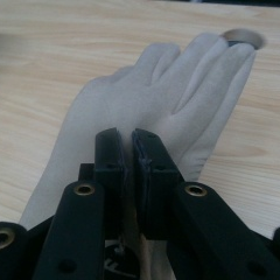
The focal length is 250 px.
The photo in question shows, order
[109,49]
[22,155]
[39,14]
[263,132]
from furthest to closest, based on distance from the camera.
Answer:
[39,14] → [109,49] → [263,132] → [22,155]

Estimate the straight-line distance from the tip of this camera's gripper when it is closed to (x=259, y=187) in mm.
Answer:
146

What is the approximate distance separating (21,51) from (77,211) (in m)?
0.335

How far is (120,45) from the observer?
0.328 m

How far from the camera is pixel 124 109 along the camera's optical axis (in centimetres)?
11.5

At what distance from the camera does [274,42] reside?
0.329 meters

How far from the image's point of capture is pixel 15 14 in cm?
38.5

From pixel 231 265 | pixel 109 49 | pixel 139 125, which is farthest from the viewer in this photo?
pixel 109 49

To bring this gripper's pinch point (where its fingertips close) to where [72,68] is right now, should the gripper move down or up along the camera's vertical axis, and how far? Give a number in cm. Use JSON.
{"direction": "up", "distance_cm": 9.5}

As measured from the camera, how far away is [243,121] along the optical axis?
9.99 inches

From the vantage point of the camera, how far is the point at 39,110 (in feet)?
0.855

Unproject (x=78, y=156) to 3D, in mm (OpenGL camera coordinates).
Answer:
(-33, -9, -135)

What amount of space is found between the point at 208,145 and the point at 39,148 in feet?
0.555

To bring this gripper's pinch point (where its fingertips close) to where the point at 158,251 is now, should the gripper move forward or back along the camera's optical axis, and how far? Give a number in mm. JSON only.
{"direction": "back", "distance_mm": 32}

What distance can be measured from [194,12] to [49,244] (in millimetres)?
397

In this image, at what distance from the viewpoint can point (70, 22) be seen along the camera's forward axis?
36.7 cm

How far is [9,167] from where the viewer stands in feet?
0.714

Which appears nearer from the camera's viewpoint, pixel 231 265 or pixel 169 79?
pixel 231 265

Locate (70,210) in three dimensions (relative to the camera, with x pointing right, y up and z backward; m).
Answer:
(-0.016, -0.017, -0.057)

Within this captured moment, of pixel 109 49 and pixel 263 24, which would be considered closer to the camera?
pixel 109 49

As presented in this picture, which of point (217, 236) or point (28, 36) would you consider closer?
point (217, 236)

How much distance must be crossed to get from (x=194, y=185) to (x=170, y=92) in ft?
0.174

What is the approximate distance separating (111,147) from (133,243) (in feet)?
0.105

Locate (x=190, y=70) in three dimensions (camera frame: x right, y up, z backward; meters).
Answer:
(0.023, 0.033, -0.124)

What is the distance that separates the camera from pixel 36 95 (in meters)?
0.275

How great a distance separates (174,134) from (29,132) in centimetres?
18.4

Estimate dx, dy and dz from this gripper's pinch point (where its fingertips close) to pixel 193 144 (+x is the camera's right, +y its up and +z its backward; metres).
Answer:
(0.032, 0.005, -0.003)
